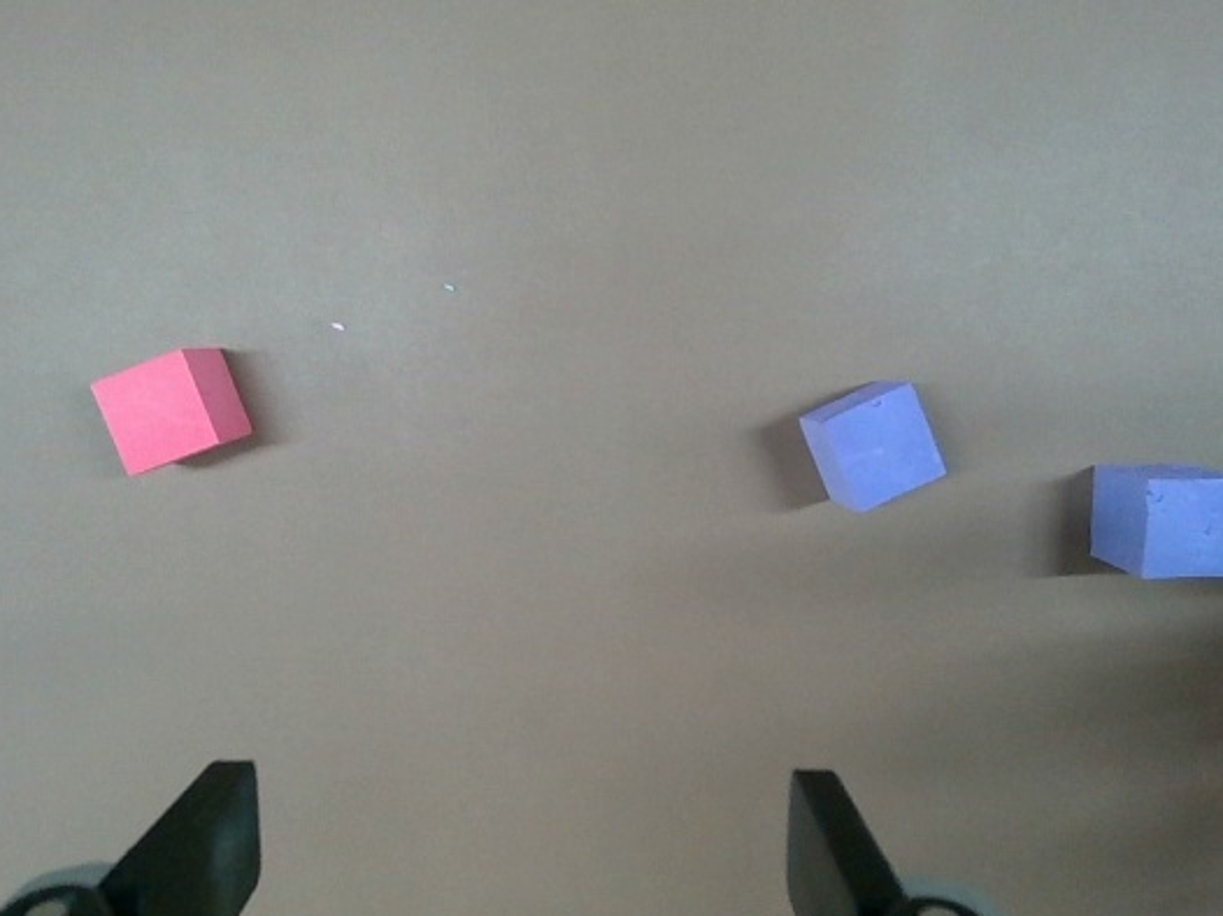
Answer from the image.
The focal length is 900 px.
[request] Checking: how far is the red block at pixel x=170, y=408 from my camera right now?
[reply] 53.1 centimeters from the camera.
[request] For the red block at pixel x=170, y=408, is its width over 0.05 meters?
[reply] yes
